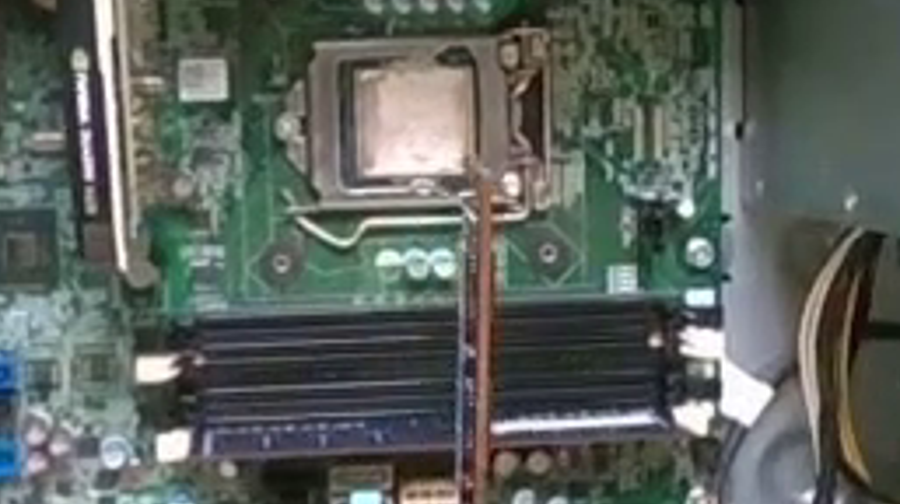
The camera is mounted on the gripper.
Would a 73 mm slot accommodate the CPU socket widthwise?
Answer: yes
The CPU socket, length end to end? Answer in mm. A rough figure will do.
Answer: approx. 70 mm
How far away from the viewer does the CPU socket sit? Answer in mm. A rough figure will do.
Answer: approx. 379 mm
